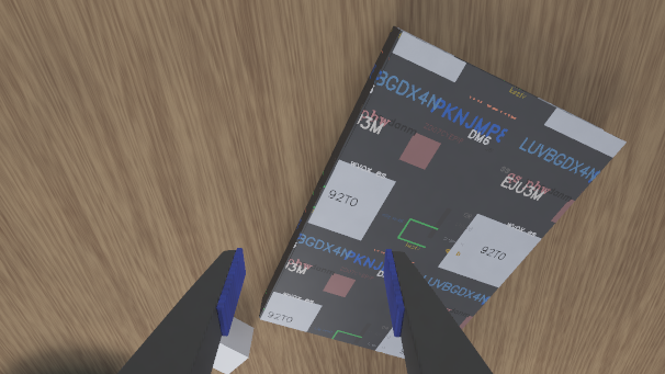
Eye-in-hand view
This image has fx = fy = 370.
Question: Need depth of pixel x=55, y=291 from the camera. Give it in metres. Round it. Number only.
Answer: 0.28

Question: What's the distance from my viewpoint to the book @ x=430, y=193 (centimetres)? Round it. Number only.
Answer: 22

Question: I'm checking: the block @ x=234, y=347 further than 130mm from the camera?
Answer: Yep

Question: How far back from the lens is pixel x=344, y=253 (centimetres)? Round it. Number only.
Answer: 24

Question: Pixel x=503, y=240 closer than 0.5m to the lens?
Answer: Yep

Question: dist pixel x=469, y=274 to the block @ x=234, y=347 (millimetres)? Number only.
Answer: 177

